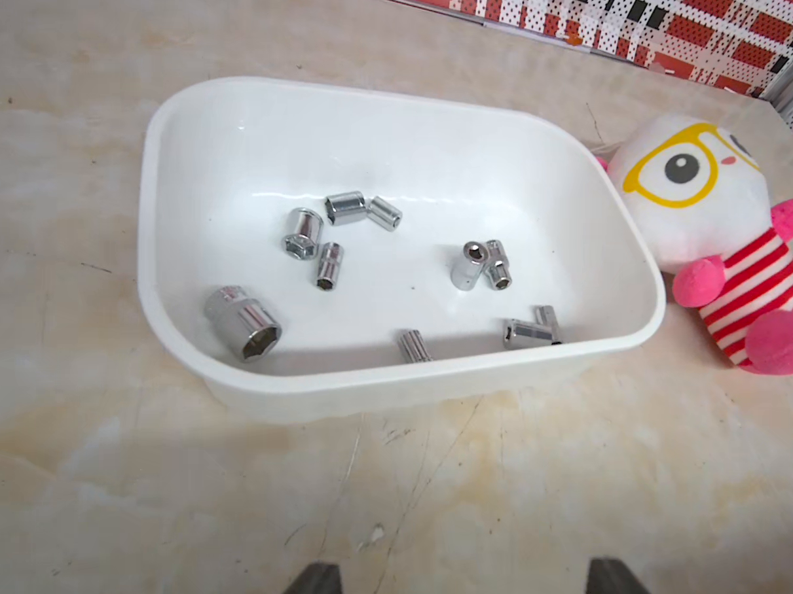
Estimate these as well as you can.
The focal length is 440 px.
In a 1x2 grid whose cells are indexed by decreasing x, which cell contains the short socket @ x=247, y=329, column 1 or column 0? Answer in JSON.
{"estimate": "column 1"}
To have a horizontal scan of the image reach the short socket @ x=247, y=329 before the small chrome socket @ x=465, y=271, should it begin at the left or right edge? Answer in JSON.
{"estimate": "left"}
